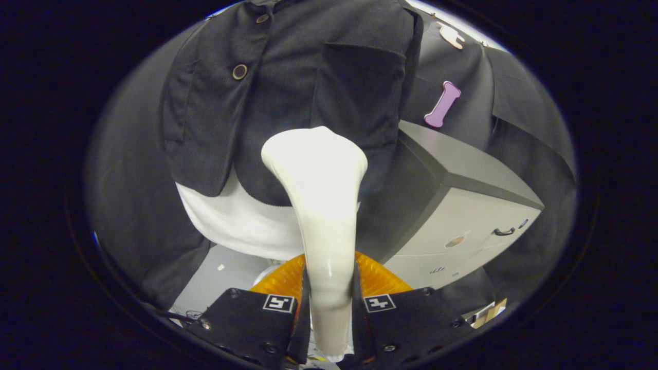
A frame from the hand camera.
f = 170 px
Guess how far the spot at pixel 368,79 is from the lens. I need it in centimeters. About 15.0 cm.
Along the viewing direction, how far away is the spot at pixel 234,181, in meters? About 0.209 m.
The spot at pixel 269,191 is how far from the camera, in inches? About 8.0 in.
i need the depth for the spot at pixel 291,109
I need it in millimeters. About 160 mm.
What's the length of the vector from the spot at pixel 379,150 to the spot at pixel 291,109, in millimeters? About 125 mm.
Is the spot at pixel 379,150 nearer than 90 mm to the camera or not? Nope.
